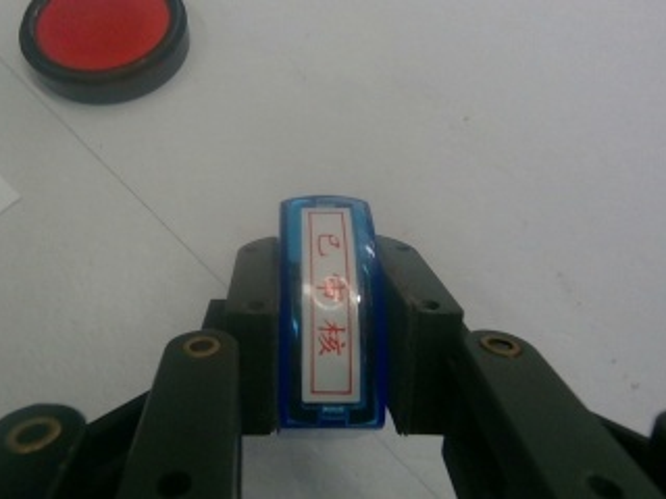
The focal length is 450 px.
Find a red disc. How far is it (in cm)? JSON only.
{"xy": [96, 36], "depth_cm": 18.4}
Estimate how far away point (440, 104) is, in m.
0.187
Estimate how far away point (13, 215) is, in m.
0.164
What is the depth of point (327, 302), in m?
0.090
